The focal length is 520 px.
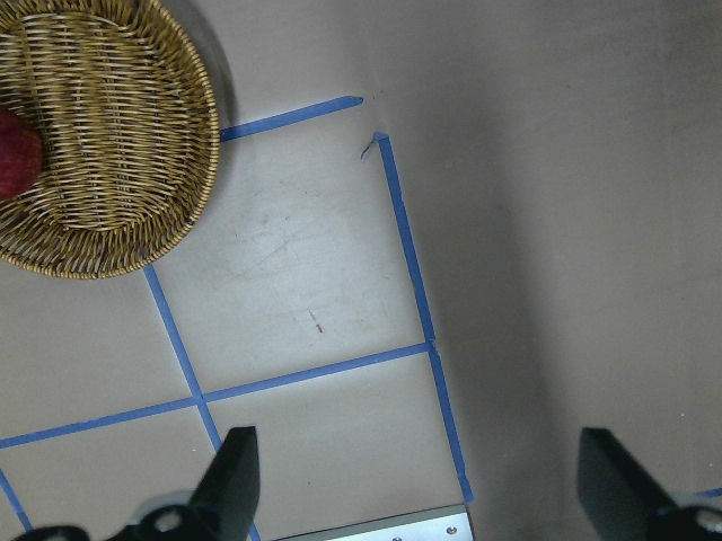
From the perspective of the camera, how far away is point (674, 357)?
0.51 m

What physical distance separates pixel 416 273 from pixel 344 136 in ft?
0.45

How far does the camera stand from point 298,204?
1.515 feet

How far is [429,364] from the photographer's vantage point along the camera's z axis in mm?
507

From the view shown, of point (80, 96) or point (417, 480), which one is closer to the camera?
point (80, 96)

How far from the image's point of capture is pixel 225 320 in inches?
19.37

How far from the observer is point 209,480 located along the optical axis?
4.65 inches

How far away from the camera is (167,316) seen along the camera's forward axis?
1.609 feet

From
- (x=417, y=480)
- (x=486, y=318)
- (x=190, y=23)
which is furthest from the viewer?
(x=417, y=480)

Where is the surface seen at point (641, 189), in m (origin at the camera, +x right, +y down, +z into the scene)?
(0.243, -0.071, 0.460)

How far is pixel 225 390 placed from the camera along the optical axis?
1.684 feet

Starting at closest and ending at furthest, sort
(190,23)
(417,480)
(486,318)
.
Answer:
(190,23) → (486,318) → (417,480)

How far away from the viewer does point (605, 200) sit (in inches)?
18.20

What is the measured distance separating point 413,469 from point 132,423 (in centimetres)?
28.9

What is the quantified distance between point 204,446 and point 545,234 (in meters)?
0.39

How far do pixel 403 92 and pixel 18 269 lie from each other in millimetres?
382

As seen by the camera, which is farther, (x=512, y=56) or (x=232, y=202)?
(x=232, y=202)

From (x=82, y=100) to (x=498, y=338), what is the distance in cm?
41.9

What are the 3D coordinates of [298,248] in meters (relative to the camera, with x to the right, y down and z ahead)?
(-0.061, -0.019, 0.473)

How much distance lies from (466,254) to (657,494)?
0.37m

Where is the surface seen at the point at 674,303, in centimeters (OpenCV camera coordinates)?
(29.0, 3.2, 49.1)

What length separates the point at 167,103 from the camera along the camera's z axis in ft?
1.41

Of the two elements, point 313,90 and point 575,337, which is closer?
point 313,90
